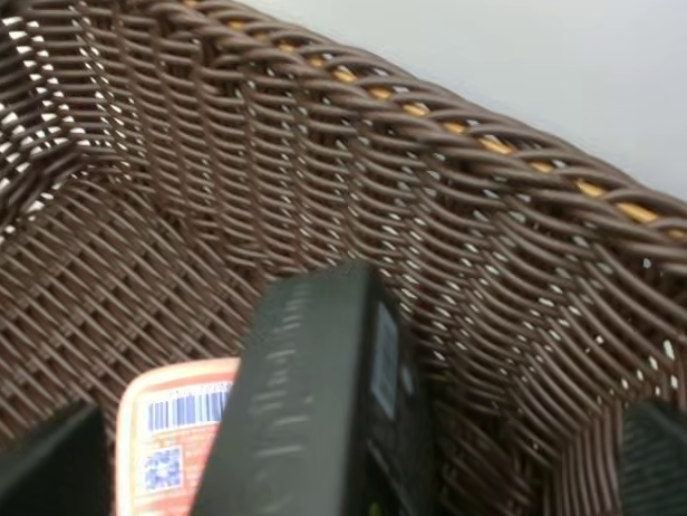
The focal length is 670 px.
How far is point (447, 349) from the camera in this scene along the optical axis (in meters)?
0.22

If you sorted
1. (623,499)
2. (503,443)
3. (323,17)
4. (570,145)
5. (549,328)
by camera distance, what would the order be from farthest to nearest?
(323,17), (503,443), (549,328), (570,145), (623,499)

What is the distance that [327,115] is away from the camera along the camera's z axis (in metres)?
0.19

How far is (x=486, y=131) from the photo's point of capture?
0.531ft

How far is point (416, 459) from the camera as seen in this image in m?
0.19

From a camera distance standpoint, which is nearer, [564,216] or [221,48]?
[564,216]

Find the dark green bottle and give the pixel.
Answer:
(325, 405)

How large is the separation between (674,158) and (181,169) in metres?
0.17

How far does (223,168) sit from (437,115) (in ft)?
0.32

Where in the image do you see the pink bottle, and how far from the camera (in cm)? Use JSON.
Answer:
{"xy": [168, 432], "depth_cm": 18.5}

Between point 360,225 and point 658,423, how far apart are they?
0.388ft

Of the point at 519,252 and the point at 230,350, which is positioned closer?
the point at 519,252

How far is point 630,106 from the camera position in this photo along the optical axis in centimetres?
19.1

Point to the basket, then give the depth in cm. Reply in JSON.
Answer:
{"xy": [460, 215], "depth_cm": 17.8}

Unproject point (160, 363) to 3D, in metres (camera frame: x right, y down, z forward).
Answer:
(-0.067, 0.039, 0.248)

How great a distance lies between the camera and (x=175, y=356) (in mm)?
249

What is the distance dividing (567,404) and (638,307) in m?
0.05

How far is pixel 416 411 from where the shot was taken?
0.20 metres

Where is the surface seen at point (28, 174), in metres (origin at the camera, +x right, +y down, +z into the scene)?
(-0.132, -0.035, 0.286)

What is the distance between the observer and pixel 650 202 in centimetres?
14.5
